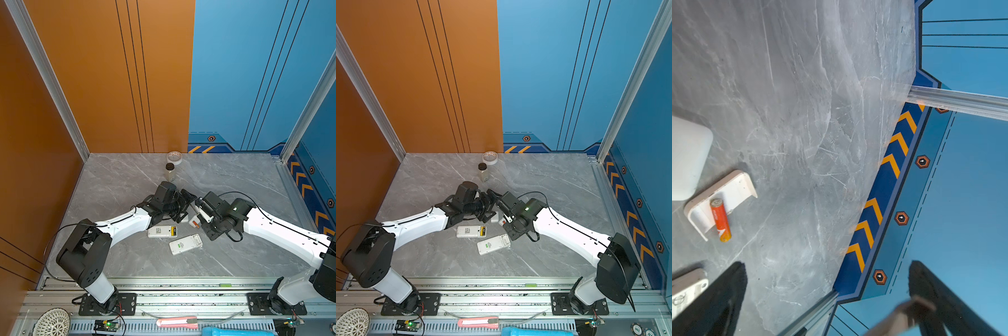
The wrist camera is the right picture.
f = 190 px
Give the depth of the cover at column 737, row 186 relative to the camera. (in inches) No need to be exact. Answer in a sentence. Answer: The distance from the camera to the cover at column 737, row 186 comes out to 7 inches.
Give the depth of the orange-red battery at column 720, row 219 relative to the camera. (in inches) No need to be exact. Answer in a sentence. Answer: The distance from the camera to the orange-red battery at column 720, row 219 comes out to 7 inches.
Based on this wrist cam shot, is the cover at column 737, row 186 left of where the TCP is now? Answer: yep
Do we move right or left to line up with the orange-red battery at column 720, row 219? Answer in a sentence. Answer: To grasp the orange-red battery at column 720, row 219, the jaws have to slide left.
